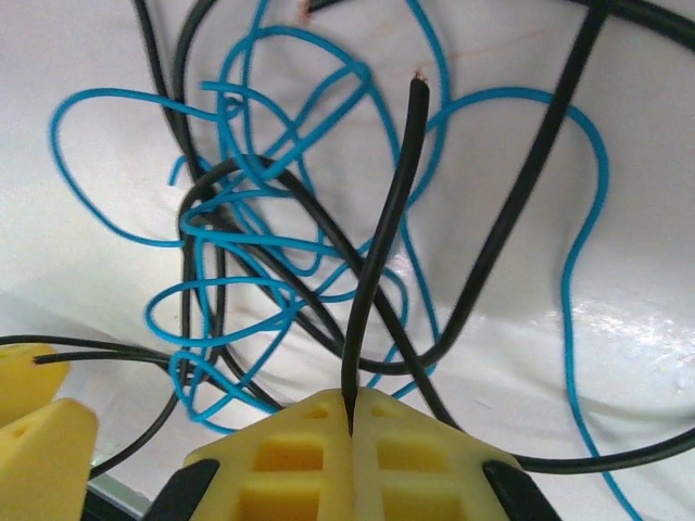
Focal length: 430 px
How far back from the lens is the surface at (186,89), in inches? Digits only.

4.4

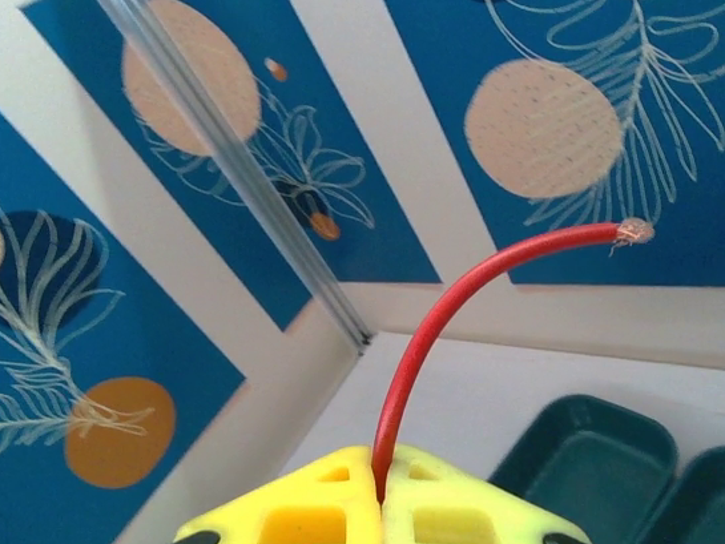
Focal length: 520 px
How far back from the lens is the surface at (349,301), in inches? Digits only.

41.1

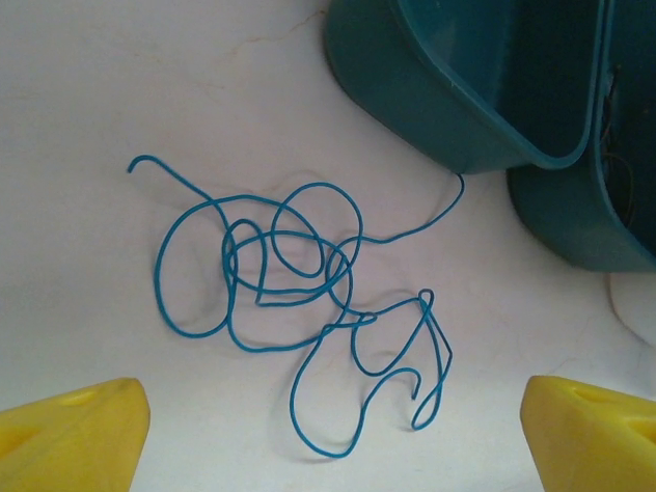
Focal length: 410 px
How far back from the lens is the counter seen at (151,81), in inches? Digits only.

6.5

